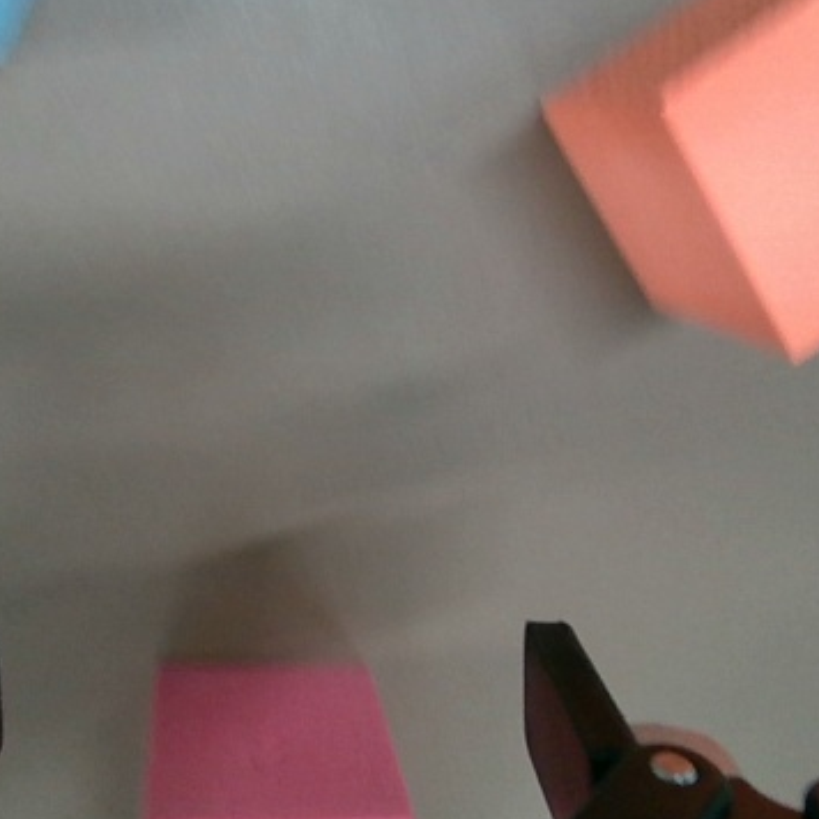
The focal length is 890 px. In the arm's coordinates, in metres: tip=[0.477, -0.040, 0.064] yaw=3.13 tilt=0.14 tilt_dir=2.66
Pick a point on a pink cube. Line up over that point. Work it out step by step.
Pink cube: at (272, 760)
Where the gripper would land: (243, 500)
Offset right in the picture ≈ 0.004 m
Offset up in the picture ≈ -0.051 m
Picture right, in the arm's axes = (cos(yaw), sin(yaw)) = (cos(3.13), sin(3.13)) = (-1.000, 0.012)
Picture up, in the arm's axes = (-sin(yaw), cos(yaw)) = (-0.012, -1.000)
Move = offset right × picture right + offset up × picture up = 0.004 × (-1.000, 0.012) + (-0.051) × (-0.012, -1.000) = (-0.003, 0.051) m
Target = tip + move = (0.477, -0.040) + (-0.003, 0.051) = (0.474, 0.011) m
Length of the move = √((-0.003)² + 0.051²) = 0.051 m
Already lined up (within 0.02 m)? 0.051 ≥ 0.02, so no
